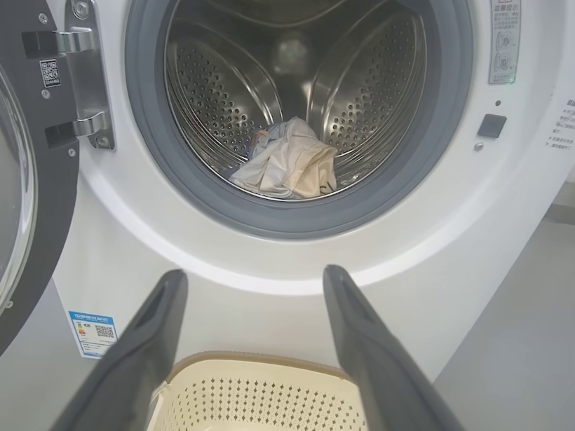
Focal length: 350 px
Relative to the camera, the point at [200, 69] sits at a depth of 0.565 m.
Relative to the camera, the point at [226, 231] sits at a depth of 0.401 m.
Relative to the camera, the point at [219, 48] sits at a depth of 0.560 m.
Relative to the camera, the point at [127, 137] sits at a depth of 0.337 m.
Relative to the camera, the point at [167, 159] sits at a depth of 0.352 m.
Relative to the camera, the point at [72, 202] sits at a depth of 0.305 m.
